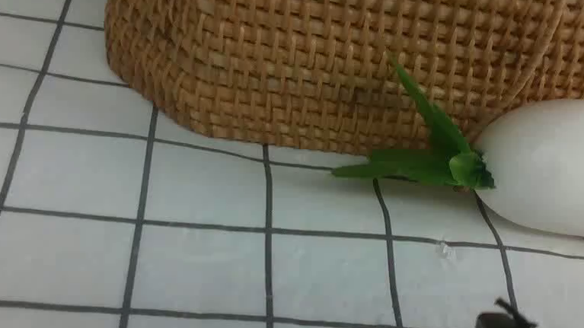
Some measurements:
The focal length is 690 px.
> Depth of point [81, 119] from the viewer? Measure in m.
About 0.293 m.
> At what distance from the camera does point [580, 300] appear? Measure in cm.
About 27.8 cm.
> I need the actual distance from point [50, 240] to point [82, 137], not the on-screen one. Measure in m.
About 0.057 m.
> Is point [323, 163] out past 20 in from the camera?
No.
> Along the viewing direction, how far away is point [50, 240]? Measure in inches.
About 9.6 in.
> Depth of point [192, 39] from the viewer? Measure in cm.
About 25.0 cm.
